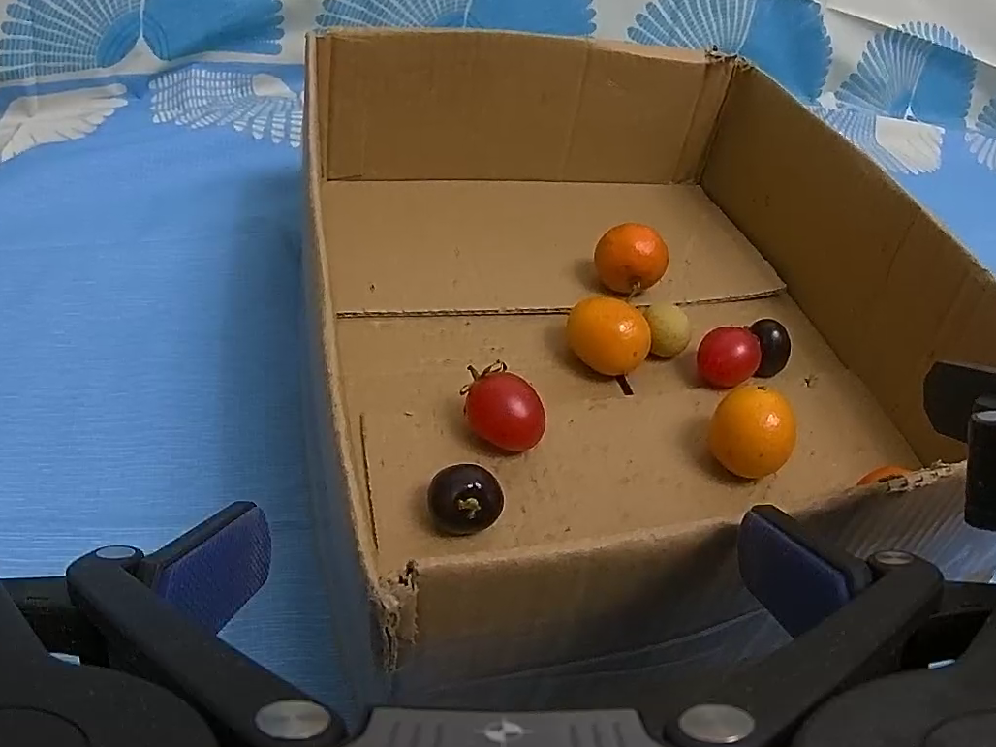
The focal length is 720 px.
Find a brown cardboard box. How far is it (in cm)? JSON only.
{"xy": [472, 168], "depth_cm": 46.4}
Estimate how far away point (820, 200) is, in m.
0.390
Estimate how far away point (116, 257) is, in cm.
40.5
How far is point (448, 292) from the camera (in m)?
0.381
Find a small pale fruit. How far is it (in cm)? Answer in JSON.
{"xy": [666, 321], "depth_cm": 35.2}
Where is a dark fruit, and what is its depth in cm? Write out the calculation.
Position in the image: (461, 495)
Opposite edges: (429, 510), (500, 486)
Span in pixels = sqrt((500 - 429)^2 + (510 - 486)^2) = 75 px
Real span ≈ 2.7 cm
Distance = focal length * real span / span in pixels = 720 * 2.7 / 75 = 25.9 cm
